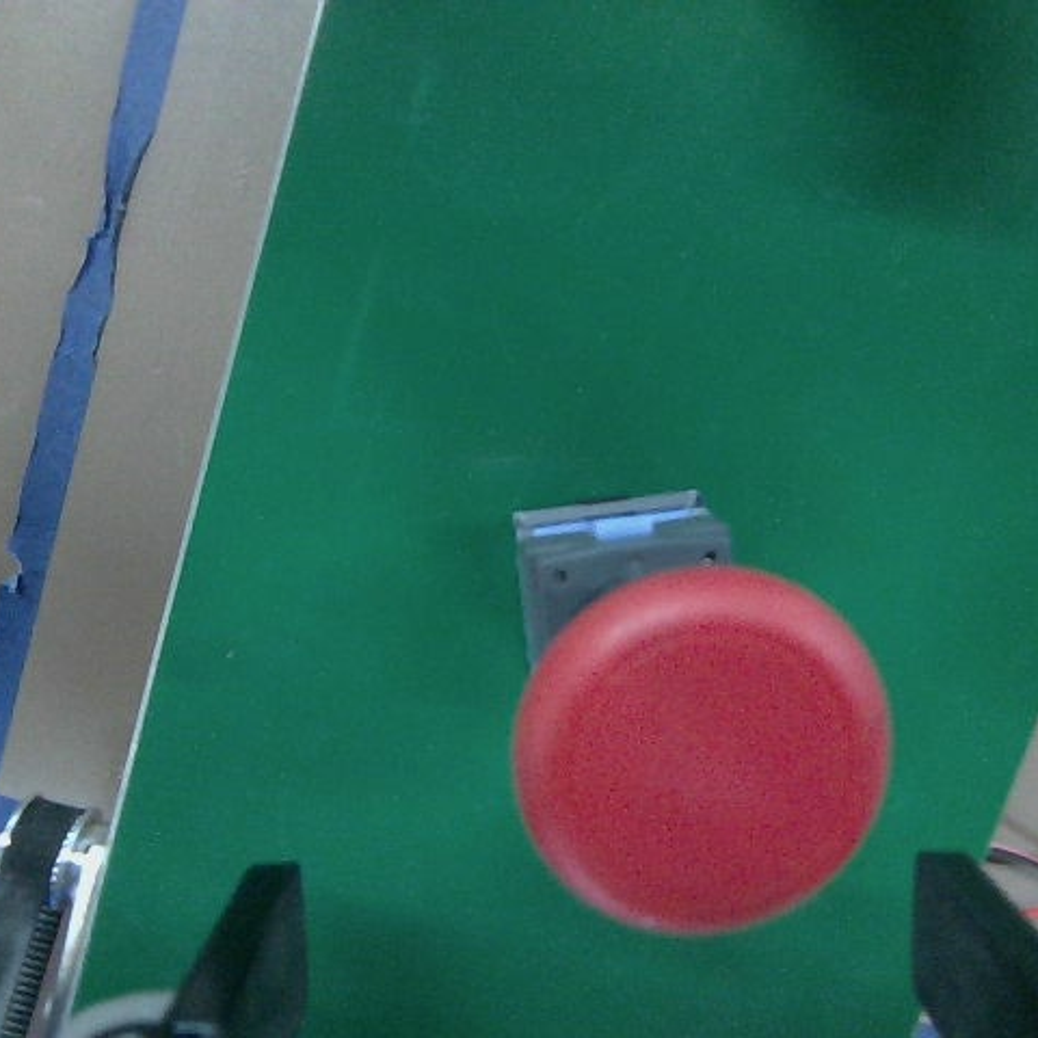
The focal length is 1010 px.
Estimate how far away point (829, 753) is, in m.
0.124
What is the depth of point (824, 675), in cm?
12.3
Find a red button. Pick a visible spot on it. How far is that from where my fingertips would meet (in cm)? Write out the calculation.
Where the fingertips would meet: pixel (601, 881), depth ≈ 16.0 cm
Red button: pixel (703, 729), depth ≈ 12.2 cm
Ahead = object depth − fingertip depth = 12.2 − 16.0 = -3.8 cm
Right of the fingertips ≈ 1.0 cm
Down from the fingertips ≈ -3.2 cm
Distance = √(ahead² + right² + down²) = √((-3.8)² + 1.0² + (-3.2)²) = 5.1 cm
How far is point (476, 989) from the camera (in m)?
0.180
